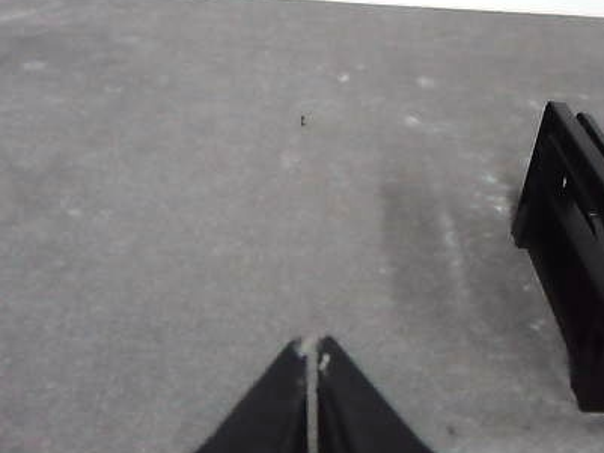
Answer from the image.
In this image, the spot at column 164, row 221 is behind the spot at column 332, row 309 by roughly 50 millimeters.
distance from the spot at column 550, row 200 to the spot at column 332, row 309 is roughly 115 millimeters
Of the spot at column 550, row 200 and the spot at column 214, row 143, the one nearer the lens is the spot at column 550, row 200.
The scene depth at the spot at column 256, row 243 is 348 millimeters.
From the viewpoint of this photo, the spot at column 493, row 250 is 351 millimeters away.
The camera is separated from the spot at column 121, row 220 by 359 millimeters.
Taking depth into account, the spot at column 256, row 243 and the spot at column 214, row 143 are 109 millimeters apart.
